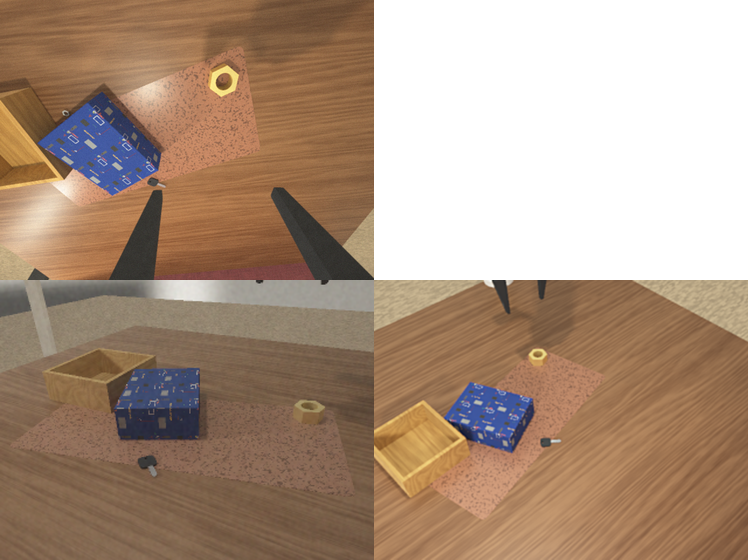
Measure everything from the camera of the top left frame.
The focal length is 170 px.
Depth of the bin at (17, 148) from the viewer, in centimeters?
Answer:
About 31 cm.
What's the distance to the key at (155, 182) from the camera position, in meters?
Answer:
About 0.37 m.
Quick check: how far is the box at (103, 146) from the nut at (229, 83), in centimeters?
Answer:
About 22 cm.
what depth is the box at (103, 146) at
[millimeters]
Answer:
About 257 mm.
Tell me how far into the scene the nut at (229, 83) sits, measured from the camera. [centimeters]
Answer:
About 25 cm.
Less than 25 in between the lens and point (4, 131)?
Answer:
Yes.
